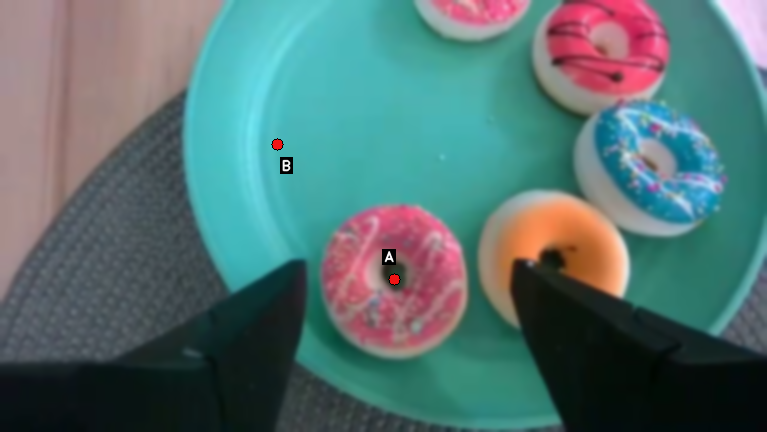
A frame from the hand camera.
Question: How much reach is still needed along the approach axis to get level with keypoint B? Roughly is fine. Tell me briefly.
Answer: 0.06 m or so.

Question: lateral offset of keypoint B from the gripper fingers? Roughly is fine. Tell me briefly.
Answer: I'd say 0.05 m to the left.

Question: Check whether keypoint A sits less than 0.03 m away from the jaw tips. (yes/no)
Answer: Yes

